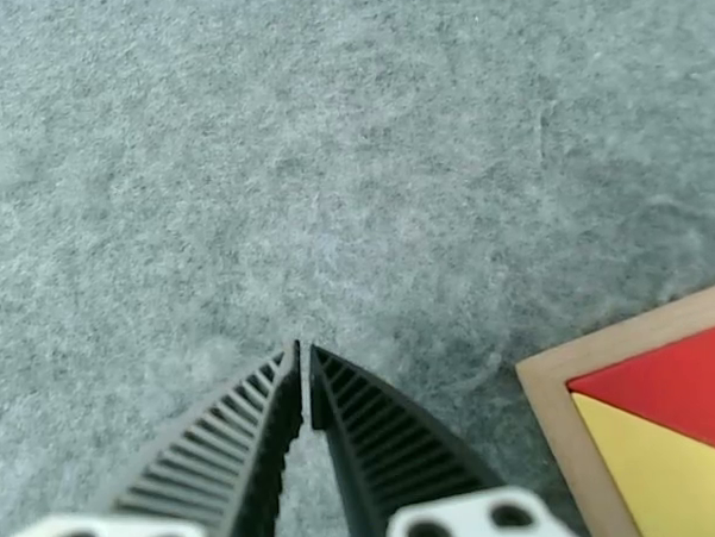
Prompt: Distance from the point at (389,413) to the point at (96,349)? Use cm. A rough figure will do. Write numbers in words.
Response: thirteen centimetres

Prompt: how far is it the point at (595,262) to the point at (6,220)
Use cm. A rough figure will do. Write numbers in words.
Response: twenty-two centimetres

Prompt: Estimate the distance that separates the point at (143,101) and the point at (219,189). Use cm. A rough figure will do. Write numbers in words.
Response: six centimetres

